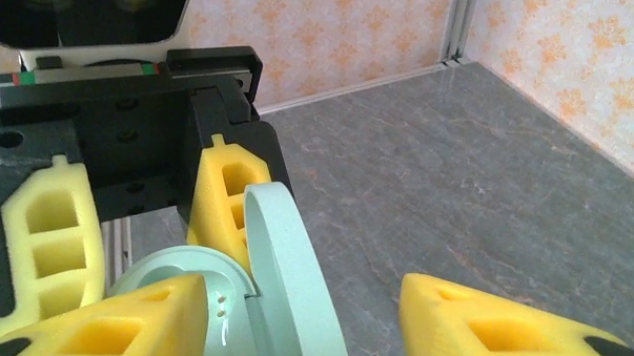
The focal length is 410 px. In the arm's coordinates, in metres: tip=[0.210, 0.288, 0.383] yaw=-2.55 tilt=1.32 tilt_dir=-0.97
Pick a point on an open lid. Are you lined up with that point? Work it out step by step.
Open lid: pixel (289, 290)
Where the gripper would land if lowered straight down: (304, 293)
Offset right in the image ≈ -0.003 m
Offset up in the image ≈ -0.009 m
Image right, in the arm's axes = (cos(yaw), sin(yaw)) = (cos(-2.55), sin(-2.55)) = (-0.830, -0.558)
Image up, in the arm's axes = (-sin(yaw), cos(yaw)) = (0.558, -0.830)
Move = offset right × image right + offset up × image up = -0.003 × (-0.830, -0.558) + (-0.009) × (0.558, -0.830) = (-0.003, 0.009) m
New position = tip + move = (0.210, 0.288) + (-0.003, 0.009) = (0.207, 0.297) m
Distance to move = √((-0.003)² + 0.009²) = 0.009 m
Lined up (within 0.02 m)? 0.009 < 0.02, so yes
